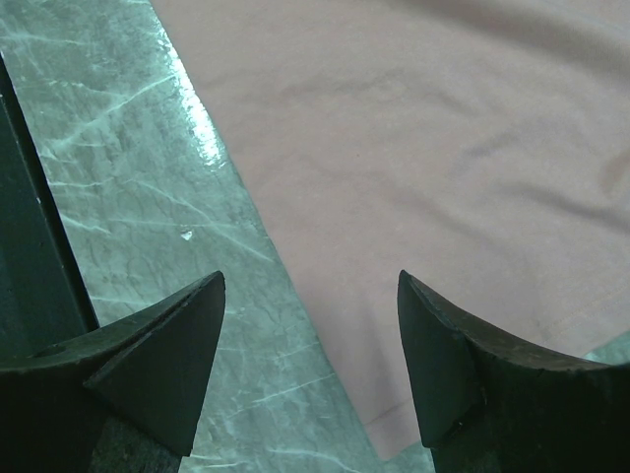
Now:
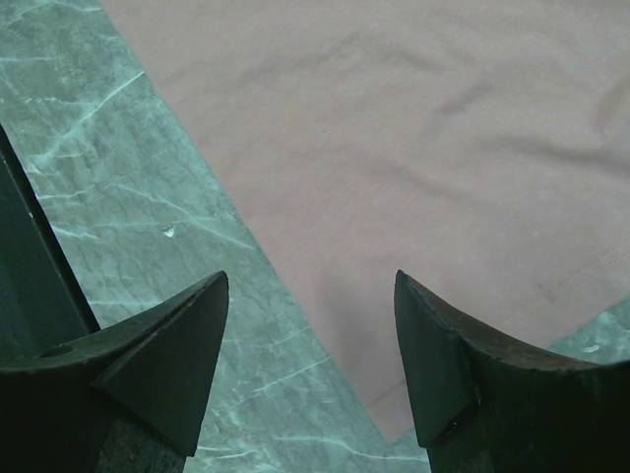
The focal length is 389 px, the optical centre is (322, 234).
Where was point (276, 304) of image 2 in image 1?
[287, 318]
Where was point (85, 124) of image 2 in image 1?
[111, 115]
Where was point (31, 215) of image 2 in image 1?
[38, 200]
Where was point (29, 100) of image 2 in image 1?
[53, 82]
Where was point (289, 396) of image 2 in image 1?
[289, 409]
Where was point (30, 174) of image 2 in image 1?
[43, 158]
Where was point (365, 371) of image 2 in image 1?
[366, 391]
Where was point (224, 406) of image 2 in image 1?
[221, 415]
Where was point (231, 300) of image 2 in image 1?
[242, 308]
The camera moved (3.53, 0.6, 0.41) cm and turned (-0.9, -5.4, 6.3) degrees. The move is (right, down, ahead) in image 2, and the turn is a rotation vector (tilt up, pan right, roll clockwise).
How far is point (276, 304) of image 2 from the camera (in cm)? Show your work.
Match in image 1: (287, 318)
Lens distortion: small
Without the rotation = (287, 318) rotated by (0.9, 5.4, -6.3) degrees = (333, 313)
Shift in x = 333 - 276 = 57 px
Pixels from centre = 333 - 322 = 11 px
Depth = (focal length * move right - pixels from centre * move ahead) / shift = (389 * 3.53 - 11 * 0.41) / 57 = (1373.17 - 4.51) / 57 = 1368.66 / 57 = 24.0 cm
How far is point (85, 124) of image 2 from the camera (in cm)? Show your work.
Match in image 1: (111, 115)
Lens distortion: small
Without the rotation = (111, 115) rotated by (0.9, 5.4, -6.3) degrees = (144, 135)
Shift in x = 144 - 85 = 59 px
Pixels from centre = 144 - 322 = -178 px
Depth = (focal length * move right - pixels from centre * move ahead) / shift = (389 * 3.53 - (-178) * 0.41) / 59 = (1373.17 - (-72.98)) / 59 = 1446.15 / 59 = 24.5 cm
